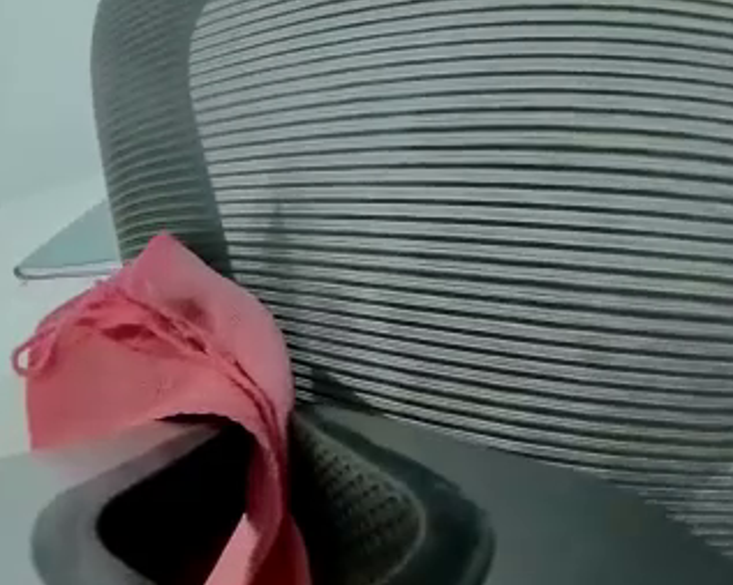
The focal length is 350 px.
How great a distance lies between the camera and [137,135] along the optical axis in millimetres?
112

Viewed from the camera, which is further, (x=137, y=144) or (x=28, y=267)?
(x=28, y=267)

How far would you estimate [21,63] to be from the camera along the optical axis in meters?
0.48

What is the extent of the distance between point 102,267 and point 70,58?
86.3cm

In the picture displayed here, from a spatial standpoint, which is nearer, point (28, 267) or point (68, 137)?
point (28, 267)

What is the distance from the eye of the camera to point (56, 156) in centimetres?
64.7

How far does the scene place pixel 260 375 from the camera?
0.10 m

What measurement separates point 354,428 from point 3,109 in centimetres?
108.3

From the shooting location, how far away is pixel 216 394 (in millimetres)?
98

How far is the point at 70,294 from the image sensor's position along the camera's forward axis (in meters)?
0.23

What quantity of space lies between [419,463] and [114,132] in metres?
0.16

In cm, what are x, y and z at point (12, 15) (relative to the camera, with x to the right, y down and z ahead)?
(-84.7, -67.9, 40.5)

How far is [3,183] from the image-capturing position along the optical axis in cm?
56.1

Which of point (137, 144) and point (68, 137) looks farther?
point (68, 137)

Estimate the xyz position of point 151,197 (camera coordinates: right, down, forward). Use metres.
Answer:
(-0.086, -0.037, 0.119)

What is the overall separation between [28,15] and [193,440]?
1126mm

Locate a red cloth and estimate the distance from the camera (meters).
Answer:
[193,352], 0.104 meters

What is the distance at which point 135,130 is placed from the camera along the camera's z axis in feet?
0.36
